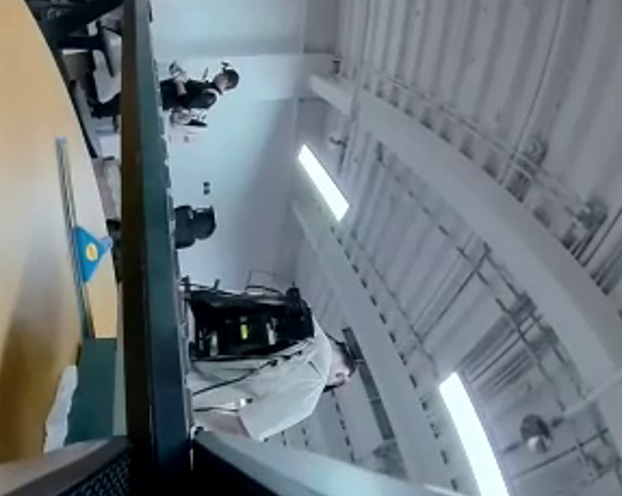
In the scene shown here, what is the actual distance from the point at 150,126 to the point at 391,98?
138.30 inches

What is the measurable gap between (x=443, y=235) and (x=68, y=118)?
2.80 m

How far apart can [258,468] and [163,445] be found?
3.7cm

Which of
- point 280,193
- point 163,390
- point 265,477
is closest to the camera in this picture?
point 265,477

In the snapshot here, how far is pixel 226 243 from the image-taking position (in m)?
4.44

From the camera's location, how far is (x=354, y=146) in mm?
3689

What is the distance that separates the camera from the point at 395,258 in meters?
3.40

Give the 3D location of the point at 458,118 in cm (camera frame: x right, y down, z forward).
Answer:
(116.4, -97.2, 258.5)

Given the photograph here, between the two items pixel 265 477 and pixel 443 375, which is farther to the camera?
pixel 443 375

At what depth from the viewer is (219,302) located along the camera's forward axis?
102.9 cm

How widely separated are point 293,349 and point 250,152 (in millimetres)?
3393

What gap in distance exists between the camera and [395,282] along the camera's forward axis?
134.61 inches

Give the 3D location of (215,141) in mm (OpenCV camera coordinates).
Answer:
(-1059, -1286, 3748)

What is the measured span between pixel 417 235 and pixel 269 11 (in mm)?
2749

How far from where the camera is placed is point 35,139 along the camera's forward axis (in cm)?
30.1

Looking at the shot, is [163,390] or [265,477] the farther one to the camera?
[163,390]

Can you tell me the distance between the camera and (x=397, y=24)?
9.573ft

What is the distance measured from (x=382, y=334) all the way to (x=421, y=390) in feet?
2.22

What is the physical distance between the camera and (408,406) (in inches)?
119.71

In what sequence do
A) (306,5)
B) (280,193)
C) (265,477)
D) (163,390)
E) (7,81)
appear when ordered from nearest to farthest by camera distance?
(265,477), (163,390), (7,81), (306,5), (280,193)

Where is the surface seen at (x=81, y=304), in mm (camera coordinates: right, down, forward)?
(-344, 85, 410)

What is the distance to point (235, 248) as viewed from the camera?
177.80 inches

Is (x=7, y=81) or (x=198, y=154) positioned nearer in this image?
(x=7, y=81)
